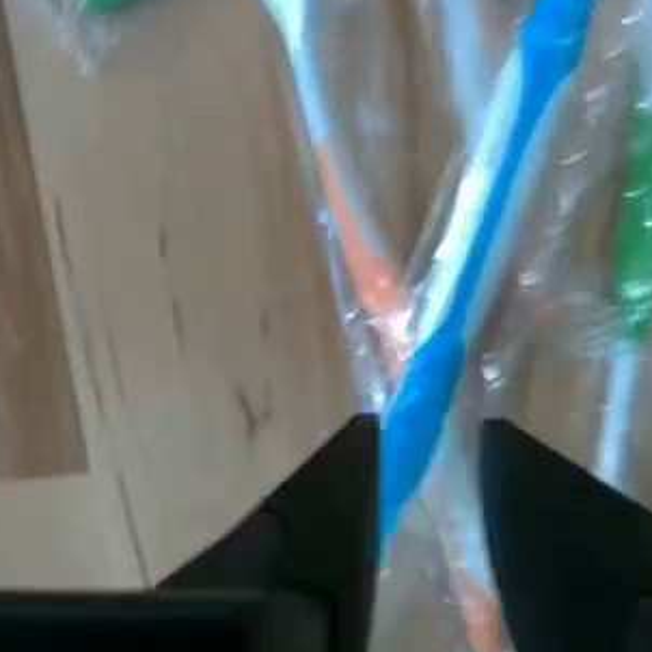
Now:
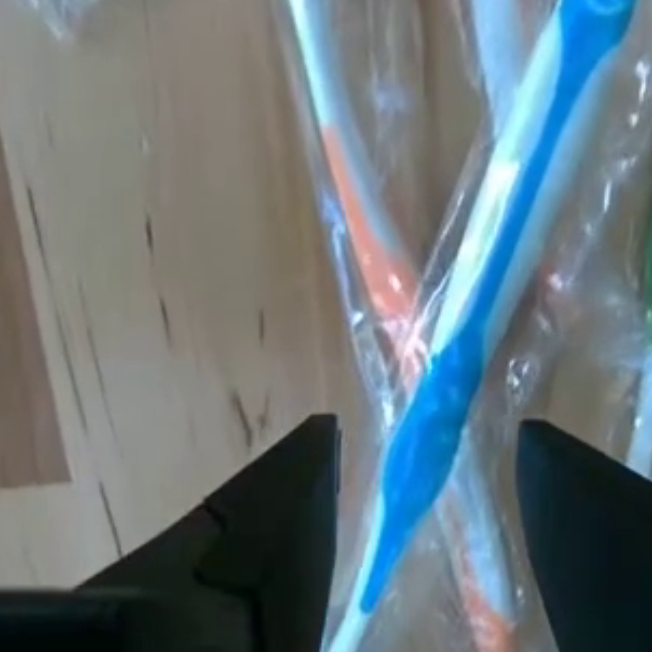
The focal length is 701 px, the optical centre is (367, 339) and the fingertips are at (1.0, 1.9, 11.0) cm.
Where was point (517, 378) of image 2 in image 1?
[495, 367]
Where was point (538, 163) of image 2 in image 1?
[505, 176]
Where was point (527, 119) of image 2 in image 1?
[495, 138]
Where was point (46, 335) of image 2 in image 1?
[69, 336]
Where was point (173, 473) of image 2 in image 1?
[187, 463]
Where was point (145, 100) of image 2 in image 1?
[160, 126]
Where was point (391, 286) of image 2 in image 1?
[379, 284]
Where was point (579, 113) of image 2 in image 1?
[540, 132]
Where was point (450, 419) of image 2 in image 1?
[433, 406]
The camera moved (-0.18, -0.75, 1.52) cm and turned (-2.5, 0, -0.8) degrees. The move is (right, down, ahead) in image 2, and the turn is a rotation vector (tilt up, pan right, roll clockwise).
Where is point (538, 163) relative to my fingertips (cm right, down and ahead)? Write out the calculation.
Match in image 1: (505, 176)
Lens distortion: small
Corrected for the turn = (505, 176) rotated by (2.5, 0, 0.8) degrees = (509, 145)
Parallax in x = 509 − 538 = -29 px
Pixels from centre = 509 − 367 = 142 px
Depth = (focal length × move right − pixels from centre × move ahead) / parallax = (701 × (-0.18) − 142 × 1.52) / (-29) = (-126.18 − 215.84) / (-29) = -342.02 / (-29) = 11.8 cm
Right of the camera = (x − centre x) × depth / focal length = (538 − 367) × 11.8 / 701 = 2.9 cm
Down from the camera = (y − centre y) × depth / focal length = (163 − 339) × 11.8 / 701 = -3.0 cm
From the fingertips = (right, down, depth) − fingertips = (2.9, -3.0, 11.8) − (1.0, 1.9, 11.0) = (1.9, -4.9, 0.8) cm
If I closed now, would that point be between the fingertips? no
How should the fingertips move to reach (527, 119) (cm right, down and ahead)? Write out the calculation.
Match in image 1: (495, 138)
Lens distortion: small
Corrected for the turn = (495, 138) rotated by (2.5, 0, 0.8) degrees = (500, 106)
Parallax in x = 500 − 527 = -27 px
Pixels from centre = 500 − 367 = 133 px
Depth = (focal length × move right − pixels from centre × move ahead) / parallax = (701 × (-0.18) − 133 × 1.52) / (-27) = (-126.18 − 202.16) / (-27) = -328.34 / (-27) = 12.2 cm
Right of the camera = (x − centre x) × depth / focal length = (527 − 367) × 12.2 / 701 = 2.8 cm
Down from the camera = (y − centre y) × depth / focal length = (119 − 339) × 12.2 / 701 = -3.8 cm
From the fingertips = (right, down, depth) − fingertips = (2.8, -3.8, 12.2) − (1.0, 1.9, 11.0) = (1.8, -5.7, 1.2) cm
If I closed now, would that point be between the fingertips? no
